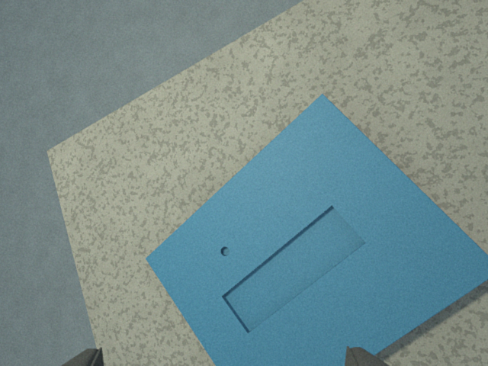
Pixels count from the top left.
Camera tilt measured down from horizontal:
71 deg
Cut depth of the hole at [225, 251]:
5 mm
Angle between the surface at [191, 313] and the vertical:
90 deg
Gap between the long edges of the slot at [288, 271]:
35 mm
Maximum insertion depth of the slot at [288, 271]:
5 mm
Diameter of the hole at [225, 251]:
8 mm
